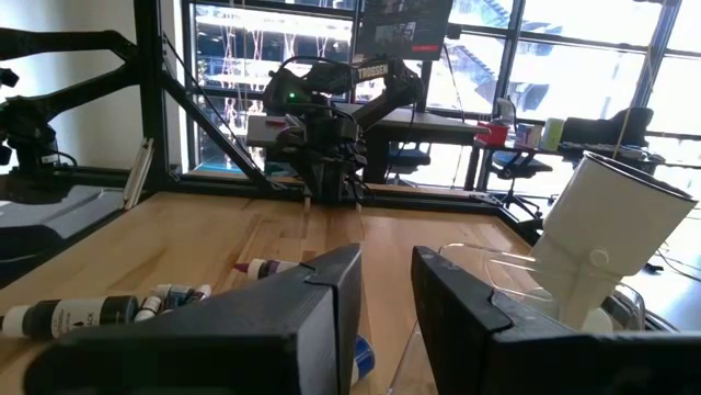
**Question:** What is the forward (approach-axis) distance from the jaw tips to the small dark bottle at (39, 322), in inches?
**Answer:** 6.2 in

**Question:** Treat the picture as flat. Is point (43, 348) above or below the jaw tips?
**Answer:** below

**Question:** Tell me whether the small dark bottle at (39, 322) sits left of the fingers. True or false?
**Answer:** true

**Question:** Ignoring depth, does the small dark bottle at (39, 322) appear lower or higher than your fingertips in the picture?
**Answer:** lower

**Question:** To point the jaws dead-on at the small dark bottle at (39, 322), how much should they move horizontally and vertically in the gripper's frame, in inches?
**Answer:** left by 11.6 in; down by 6.1 in

